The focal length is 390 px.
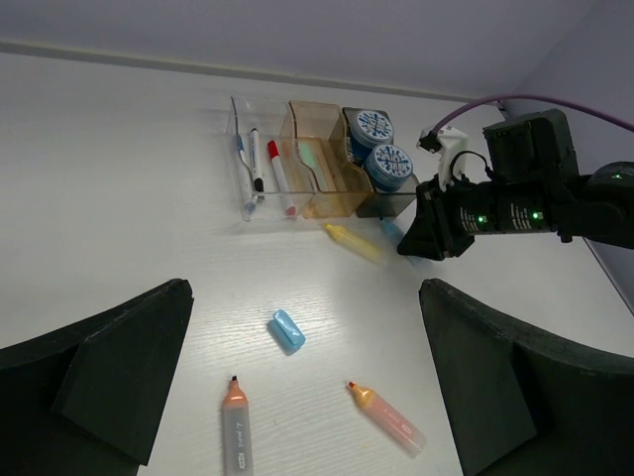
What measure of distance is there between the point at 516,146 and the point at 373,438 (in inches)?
13.00

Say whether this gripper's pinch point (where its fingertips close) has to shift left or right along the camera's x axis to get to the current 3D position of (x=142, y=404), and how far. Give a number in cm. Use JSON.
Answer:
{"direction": "left", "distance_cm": 4.5}

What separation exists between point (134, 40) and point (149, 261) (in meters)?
0.360

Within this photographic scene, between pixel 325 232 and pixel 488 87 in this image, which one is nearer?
pixel 325 232

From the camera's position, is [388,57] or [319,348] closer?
[319,348]

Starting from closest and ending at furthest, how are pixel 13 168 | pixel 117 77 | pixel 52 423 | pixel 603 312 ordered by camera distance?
pixel 52 423 → pixel 13 168 → pixel 117 77 → pixel 603 312

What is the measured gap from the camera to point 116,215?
0.430 metres

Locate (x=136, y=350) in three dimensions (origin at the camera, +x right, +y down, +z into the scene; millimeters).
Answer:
(-51, 30, 107)

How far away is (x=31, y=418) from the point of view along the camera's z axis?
70 mm

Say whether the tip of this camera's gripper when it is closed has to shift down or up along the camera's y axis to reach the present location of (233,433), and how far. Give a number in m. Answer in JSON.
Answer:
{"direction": "down", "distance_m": 0.160}

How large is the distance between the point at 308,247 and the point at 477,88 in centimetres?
64.6

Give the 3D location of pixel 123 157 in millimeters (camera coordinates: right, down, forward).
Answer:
(-241, -106, 472)

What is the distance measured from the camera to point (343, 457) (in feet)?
1.272

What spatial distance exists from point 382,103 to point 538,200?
0.427 meters

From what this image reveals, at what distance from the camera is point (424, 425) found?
0.435 m

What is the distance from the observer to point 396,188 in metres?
0.533

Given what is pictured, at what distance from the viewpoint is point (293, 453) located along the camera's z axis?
373 mm

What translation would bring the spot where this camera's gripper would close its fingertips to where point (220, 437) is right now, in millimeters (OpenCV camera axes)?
(-87, 164, 209)

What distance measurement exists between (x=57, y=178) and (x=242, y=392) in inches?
12.24

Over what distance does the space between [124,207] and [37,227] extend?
0.278 feet

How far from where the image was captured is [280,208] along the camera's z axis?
48.8cm

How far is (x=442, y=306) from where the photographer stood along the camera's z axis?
4.99 inches

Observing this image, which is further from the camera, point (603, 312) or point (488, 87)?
point (488, 87)

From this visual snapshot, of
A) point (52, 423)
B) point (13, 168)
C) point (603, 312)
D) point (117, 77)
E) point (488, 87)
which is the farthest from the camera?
point (488, 87)

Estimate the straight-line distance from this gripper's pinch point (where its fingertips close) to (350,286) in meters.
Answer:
0.351

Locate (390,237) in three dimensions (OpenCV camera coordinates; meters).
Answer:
(0.103, -0.009, 0.563)

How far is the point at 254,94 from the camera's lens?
0.617m
